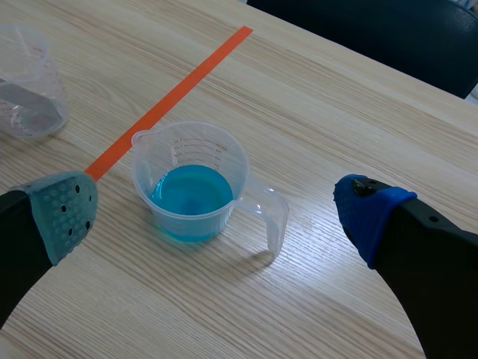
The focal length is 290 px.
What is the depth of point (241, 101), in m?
0.403
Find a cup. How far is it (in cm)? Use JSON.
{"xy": [169, 147], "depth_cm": 26.6}
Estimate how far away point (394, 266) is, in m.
0.085
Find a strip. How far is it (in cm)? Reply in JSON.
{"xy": [101, 164], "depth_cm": 32.3}
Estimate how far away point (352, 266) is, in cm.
30.4
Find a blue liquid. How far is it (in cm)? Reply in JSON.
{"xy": [191, 190], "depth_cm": 30.4}
